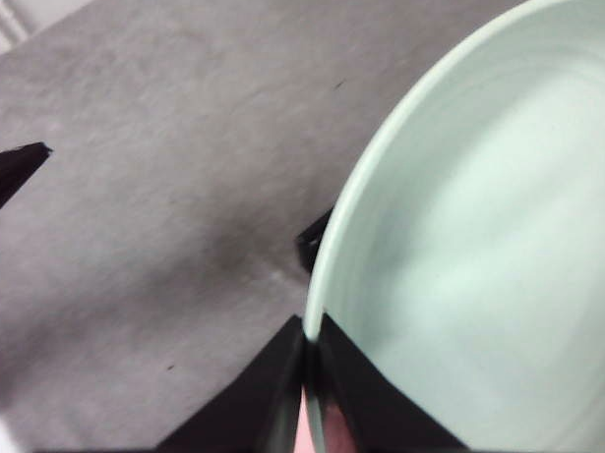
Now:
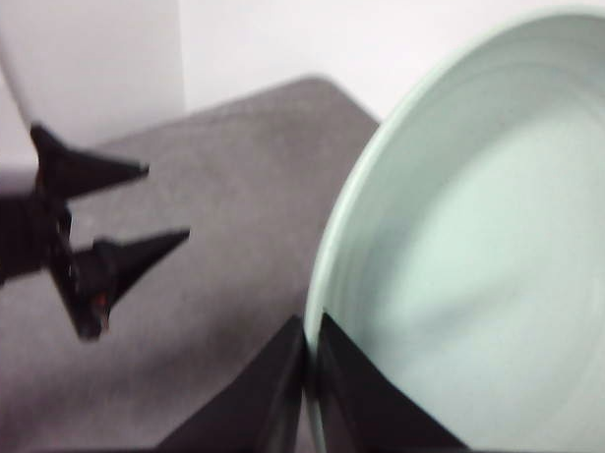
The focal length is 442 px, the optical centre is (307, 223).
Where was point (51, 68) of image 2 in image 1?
out of view
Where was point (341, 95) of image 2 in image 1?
out of view
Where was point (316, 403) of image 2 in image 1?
on the gripper
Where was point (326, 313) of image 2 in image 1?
on the gripper
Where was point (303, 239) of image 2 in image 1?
[315, 108]
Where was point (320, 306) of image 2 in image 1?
moved
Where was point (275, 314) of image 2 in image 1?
[285, 211]
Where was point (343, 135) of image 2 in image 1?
out of view
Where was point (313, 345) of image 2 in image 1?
moved
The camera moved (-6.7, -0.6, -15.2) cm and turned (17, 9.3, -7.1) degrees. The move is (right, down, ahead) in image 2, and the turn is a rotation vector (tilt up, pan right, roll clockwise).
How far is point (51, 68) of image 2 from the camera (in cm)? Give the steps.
In image 1: out of view, so can't triangulate
Estimated depth ≈ 108.8 cm
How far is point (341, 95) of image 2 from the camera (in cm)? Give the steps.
In image 1: out of view, so can't triangulate
Estimated depth ≈ 96.8 cm
